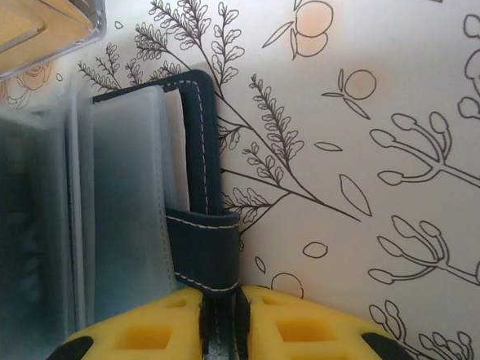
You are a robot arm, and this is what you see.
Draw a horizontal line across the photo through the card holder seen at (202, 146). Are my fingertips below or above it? below
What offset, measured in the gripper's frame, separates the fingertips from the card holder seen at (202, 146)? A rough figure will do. 1 cm left, then 4 cm up, then 2 cm forward
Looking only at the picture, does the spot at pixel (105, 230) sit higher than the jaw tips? yes
